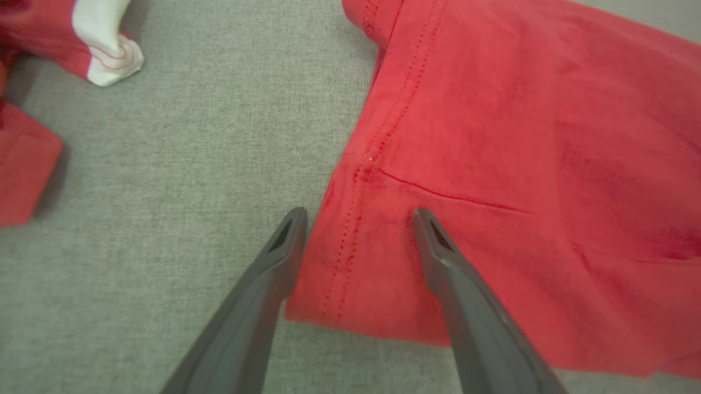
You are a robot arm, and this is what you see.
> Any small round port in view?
No.
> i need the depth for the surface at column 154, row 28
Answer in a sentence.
That's 13.3 cm.
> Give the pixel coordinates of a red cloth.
column 493, row 137
